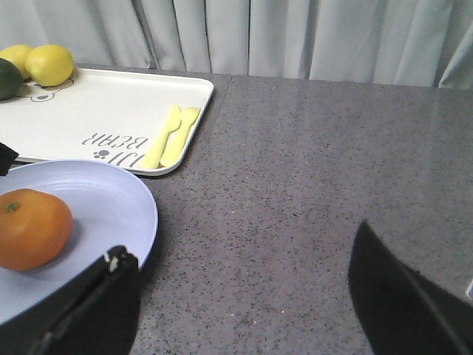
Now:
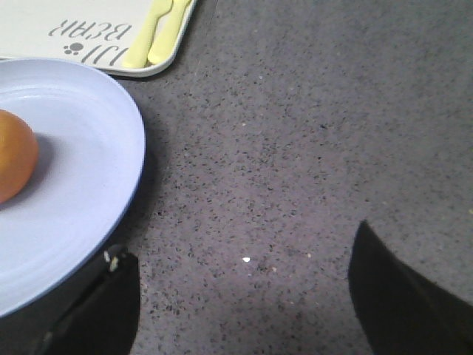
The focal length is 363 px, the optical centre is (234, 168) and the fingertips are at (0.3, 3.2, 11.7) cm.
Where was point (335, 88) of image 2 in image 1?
[304, 187]
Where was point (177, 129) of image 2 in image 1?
[181, 215]
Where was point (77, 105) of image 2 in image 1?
[103, 195]
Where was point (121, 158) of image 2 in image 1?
[136, 235]
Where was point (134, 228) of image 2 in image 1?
[143, 289]
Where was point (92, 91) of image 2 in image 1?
[116, 184]
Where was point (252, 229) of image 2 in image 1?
[238, 291]
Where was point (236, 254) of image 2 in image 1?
[224, 310]
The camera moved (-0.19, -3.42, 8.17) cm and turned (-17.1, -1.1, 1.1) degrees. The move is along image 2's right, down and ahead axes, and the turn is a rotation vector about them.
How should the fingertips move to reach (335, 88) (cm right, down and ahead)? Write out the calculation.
In image 1: (304, 187)
Lens distortion: small
Without the rotation = (304, 187) rotated by (17.1, 1.1, -1.1) degrees = (313, 75)
Disparity in x = 313 - 335 = -22 px
Pixels from centre = 313 - 234 = 79 px
Depth = (focal length · move right - pixels from centre · move ahead) / disparity = (363 · (-0.19) - 79 · 8.17) / (-22) = (-68.97 - 645.43) / (-22) = -714.4 / (-22) = 32.5 cm
Right of the camera = (x - centre x) · depth / focal length = (335 - 234) · 32.5 / 363 = 9.0 cm
Down from the camera = (y - centre y) · depth / focal length = (88 - 168) · 32.5 / 363 = -7.2 cm
From the fingertips = (right, down, depth) - fingertips = (9.0, -7.2, 32.5) - (0.3, 3.2, 11.7) = (8.7, -10.4, 20.8) cm
Is that point where the fingertips would close? no
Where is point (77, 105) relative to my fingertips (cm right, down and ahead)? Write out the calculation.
In image 1: (103, 195)
Lens distortion: small
Without the rotation = (103, 195) rotated by (17.1, 1.1, -1.1) degrees = (108, 88)
Disparity in x = 108 - 77 = 31 px
Pixels from centre = 108 - 234 = -126 px
Depth = (focal length · move right - pixels from centre · move ahead) / disparity = (363 · (-0.19) - (-126) · 8.17) / 31 = (-68.97 - (-1029.42)) / 31 = 960.45 / 31 = 31.0 cm
Right of the camera ≈ -13.2 cm
Down from the camera ≈ -5.4 cm
From the fingertips = (right, down, depth) - fingertips = (-13.2, -5.4, 31.0) - (0.3, 3.2, 11.7) = (-13.5, -8.6, 19.3) cm
Is that point where the fingertips would close? no
